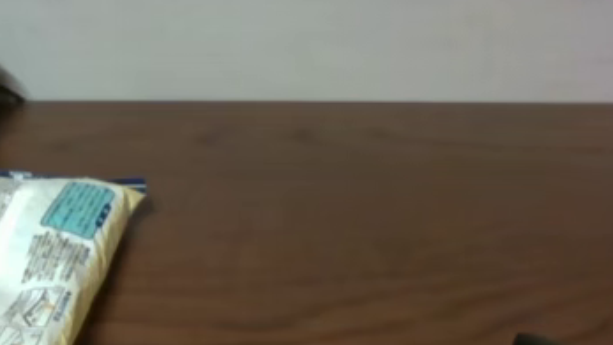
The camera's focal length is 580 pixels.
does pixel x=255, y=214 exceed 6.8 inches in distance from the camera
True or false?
true

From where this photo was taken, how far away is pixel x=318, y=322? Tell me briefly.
I'd say 13.2 inches.

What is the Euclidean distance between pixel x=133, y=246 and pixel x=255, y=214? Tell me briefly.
3.7 inches or so.

